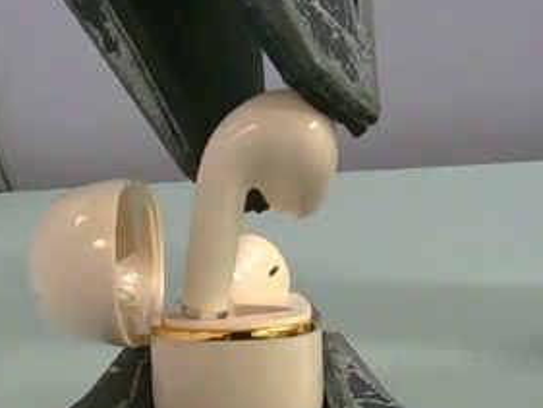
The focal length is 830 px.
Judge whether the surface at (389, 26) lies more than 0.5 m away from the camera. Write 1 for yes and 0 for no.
1
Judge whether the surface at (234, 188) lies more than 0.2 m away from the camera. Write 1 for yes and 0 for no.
0
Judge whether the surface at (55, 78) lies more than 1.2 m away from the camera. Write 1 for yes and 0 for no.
0
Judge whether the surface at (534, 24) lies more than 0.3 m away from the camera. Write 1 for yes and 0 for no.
1
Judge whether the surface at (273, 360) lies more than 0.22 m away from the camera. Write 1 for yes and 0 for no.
0
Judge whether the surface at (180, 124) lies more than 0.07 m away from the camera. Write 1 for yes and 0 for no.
1
